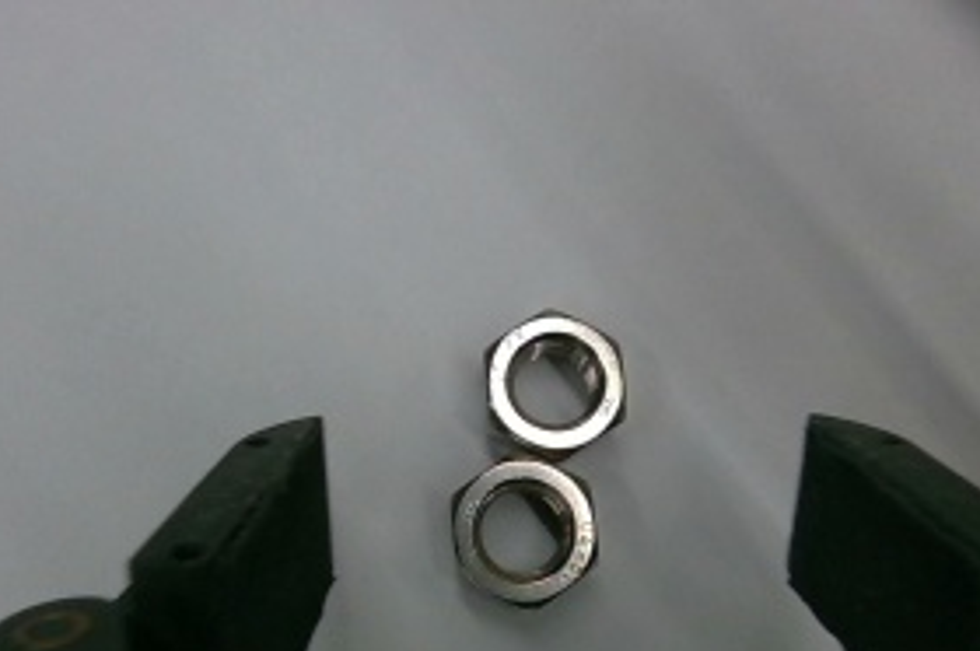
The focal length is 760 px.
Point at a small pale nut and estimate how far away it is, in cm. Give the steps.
Pixel: (554, 341)
Endpoints: (495, 419), (615, 347)
Apparent size = sqrt((615 - 495)^2 + (419 - 347)^2) = 140 px
True size: about 2.2 cm
Depth = focal length * true size / apparent size = 760 * 2.2 / 140 = 11.9 cm
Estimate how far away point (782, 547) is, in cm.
12.3
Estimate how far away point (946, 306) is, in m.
0.13
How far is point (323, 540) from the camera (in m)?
0.09
